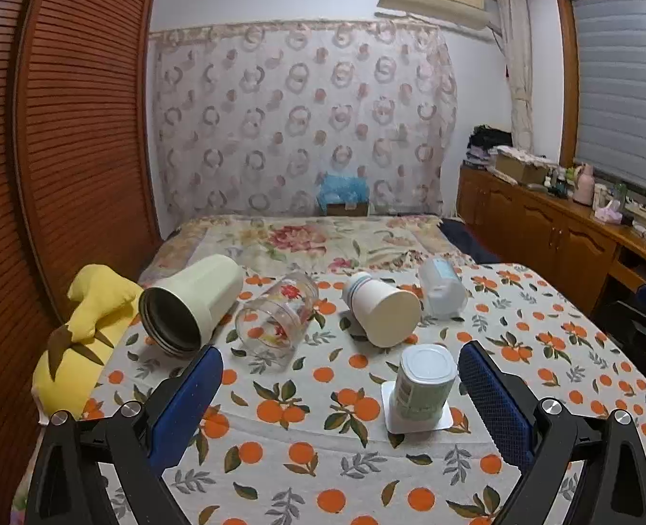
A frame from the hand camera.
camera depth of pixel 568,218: 1111 millimeters
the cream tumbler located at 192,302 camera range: 278 millimeters
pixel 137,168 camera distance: 1050 millimeters
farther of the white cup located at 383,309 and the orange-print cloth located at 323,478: The white cup
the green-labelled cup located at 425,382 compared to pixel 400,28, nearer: The green-labelled cup located at 425,382
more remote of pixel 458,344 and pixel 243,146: Pixel 243,146
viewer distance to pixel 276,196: 2190 millimeters
